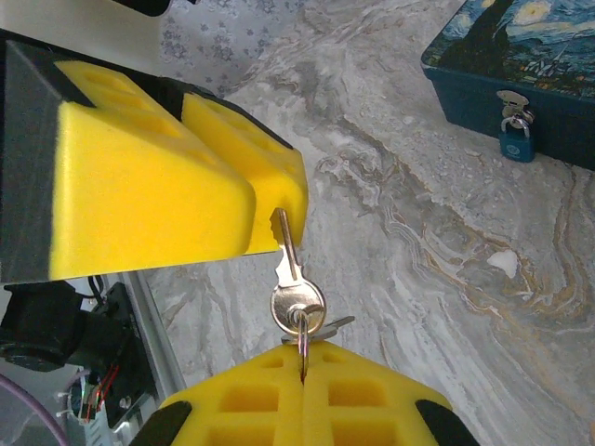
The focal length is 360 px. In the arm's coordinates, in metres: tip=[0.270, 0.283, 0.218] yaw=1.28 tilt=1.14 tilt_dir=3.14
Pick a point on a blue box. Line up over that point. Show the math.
Blue box: pixel (521, 56)
Going straight down, the gripper lands at: (467, 426)
Gap right in the image ≈ 0.109 m
Gap up in the image ≈ 0.208 m
Image right, in the arm's axes = (cos(yaw), sin(yaw)) = (cos(1.28), sin(1.28)) = (0.287, 0.958)
Image up, in the arm's axes = (-sin(yaw), cos(yaw)) = (-0.958, 0.287)
Move = gap right × image right + gap up × image up = 0.109 × (0.287, 0.958) + 0.208 × (-0.958, 0.287) = (-0.168, 0.164) m
Goal = tip + move = (0.270, 0.283) + (-0.168, 0.164) = (0.102, 0.447) m
Length of the move = √((-0.168)² + 0.164²) = 0.235 m
Lined up before the move (within 0.02 m)? 0.235 ≥ 0.02, so no
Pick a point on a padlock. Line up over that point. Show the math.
Padlock: pixel (513, 141)
Going straight down, the gripper lands at: (467, 426)
Gap right in the image ≈ 0.091 m
Gap up in the image ≈ 0.185 m
Image right, in the arm's axes = (cos(yaw), sin(yaw)) = (cos(1.28), sin(1.28)) = (0.287, 0.958)
Image up, in the arm's axes = (-sin(yaw), cos(yaw)) = (-0.958, 0.287)
Move = gap right × image right + gap up × image up = 0.091 × (0.287, 0.958) + 0.185 × (-0.958, 0.287) = (-0.151, 0.140) m
Goal = tip + move = (0.270, 0.283) + (-0.151, 0.140) = (0.119, 0.423) m
Length of the move = √((-0.151)² + 0.140²) = 0.206 m
Lined up before the move (within 0.02 m)? 0.206 ≥ 0.02, so no
